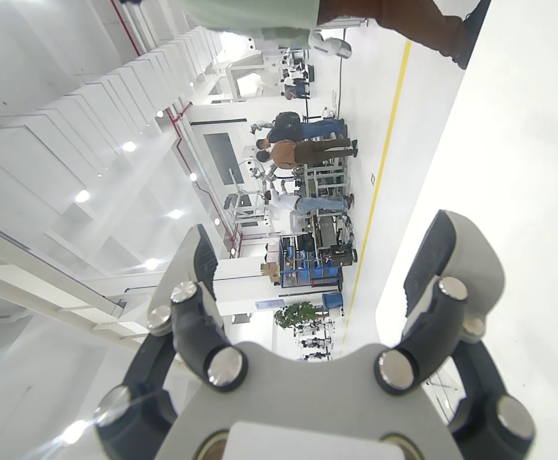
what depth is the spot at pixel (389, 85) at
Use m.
1.86m
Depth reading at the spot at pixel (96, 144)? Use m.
3.13m
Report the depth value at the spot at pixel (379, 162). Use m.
2.37m
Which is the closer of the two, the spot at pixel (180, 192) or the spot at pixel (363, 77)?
The spot at pixel (363, 77)
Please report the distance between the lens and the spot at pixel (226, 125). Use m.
5.79m
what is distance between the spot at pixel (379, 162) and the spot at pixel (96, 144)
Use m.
3.52m
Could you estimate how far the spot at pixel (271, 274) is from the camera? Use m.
5.82m
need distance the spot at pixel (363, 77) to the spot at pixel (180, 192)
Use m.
4.76m
